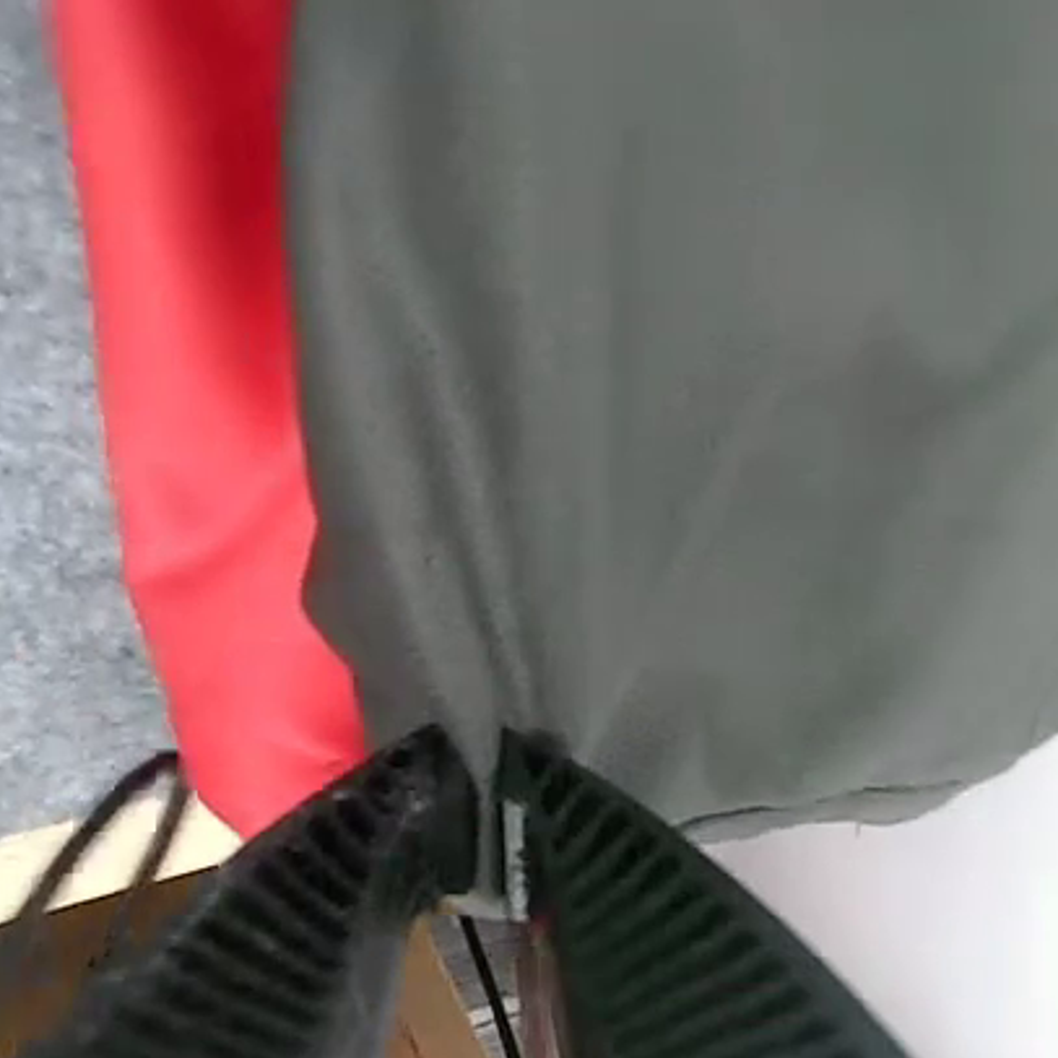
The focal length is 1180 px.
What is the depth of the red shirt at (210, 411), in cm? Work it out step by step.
Physical size: about 2.6 cm
Edge pixels: (102, 423), (296, 403)
Apparent size = sqrt((296 - 102)^2 + (423 - 403)^2) = 195 px
Distance from the camera = focal length * physical size / apparent size = 1180 * 2.6 / 195 = 15.7 cm
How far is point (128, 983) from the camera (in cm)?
9.1
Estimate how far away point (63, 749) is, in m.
0.172
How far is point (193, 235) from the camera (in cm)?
14.2
